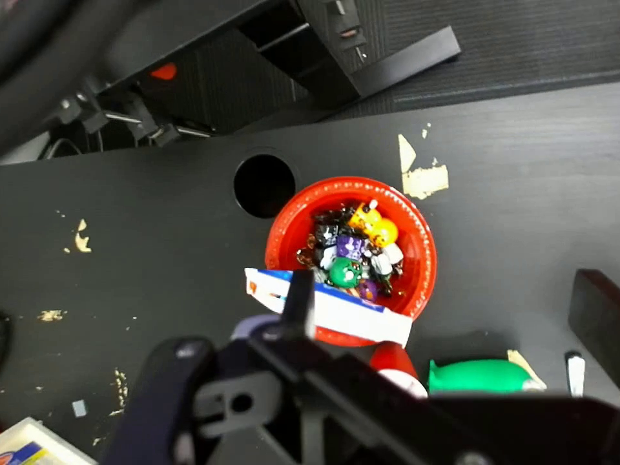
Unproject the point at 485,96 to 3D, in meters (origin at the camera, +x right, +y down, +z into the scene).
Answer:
(0.451, -0.350, 1.185)

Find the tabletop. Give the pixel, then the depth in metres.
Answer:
[516, 162], 0.490 metres

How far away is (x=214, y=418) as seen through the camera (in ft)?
0.373

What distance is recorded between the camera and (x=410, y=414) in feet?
0.262

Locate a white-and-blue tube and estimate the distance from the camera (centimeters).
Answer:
(349, 316), 46.4 centimeters

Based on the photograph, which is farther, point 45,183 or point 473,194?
point 45,183

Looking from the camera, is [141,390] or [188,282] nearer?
[141,390]

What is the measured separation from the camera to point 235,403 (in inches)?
4.55

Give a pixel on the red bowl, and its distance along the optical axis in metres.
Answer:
(425, 248), 0.470 metres

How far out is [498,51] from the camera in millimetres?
1168

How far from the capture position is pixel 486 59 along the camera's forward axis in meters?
1.176

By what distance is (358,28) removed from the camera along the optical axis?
123.0cm

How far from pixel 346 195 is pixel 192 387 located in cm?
39.7

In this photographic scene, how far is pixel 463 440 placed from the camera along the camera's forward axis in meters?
0.072

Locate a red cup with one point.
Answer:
[394, 361]

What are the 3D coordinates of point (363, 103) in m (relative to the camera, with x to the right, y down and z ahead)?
(0.142, -0.339, 1.231)

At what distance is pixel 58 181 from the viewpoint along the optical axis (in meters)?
0.597

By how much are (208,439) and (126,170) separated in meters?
0.519

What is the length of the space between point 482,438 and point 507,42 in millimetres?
1291

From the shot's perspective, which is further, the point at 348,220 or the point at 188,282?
the point at 188,282

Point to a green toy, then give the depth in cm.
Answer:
[481,376], 47.6 cm

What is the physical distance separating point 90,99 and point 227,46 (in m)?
1.065
